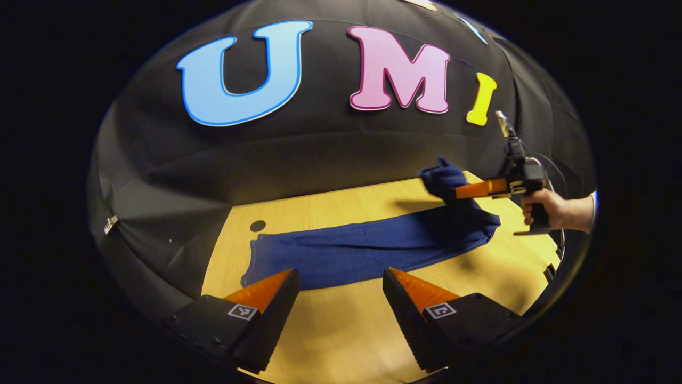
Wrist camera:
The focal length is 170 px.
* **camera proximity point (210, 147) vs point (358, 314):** Point (358, 314).
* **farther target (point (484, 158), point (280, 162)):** Point (484, 158).
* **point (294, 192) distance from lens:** 56.2 cm.
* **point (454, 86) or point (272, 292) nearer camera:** Point (272, 292).
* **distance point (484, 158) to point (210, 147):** 111.5 cm.
